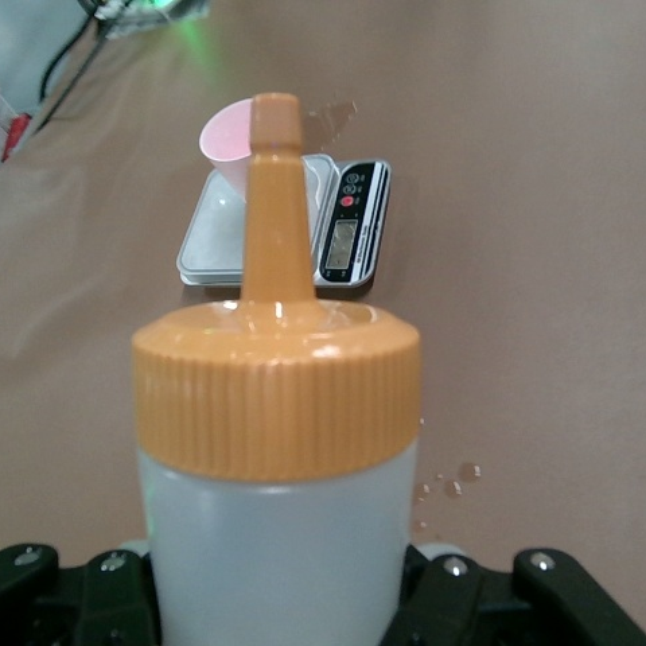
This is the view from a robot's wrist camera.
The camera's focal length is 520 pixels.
How far is the pink cup at 226,136 from my fingertips? Use meters.

0.372 m

Please estimate the fingertips' distance from the sauce at 279,444. Use meters.

0.084 m

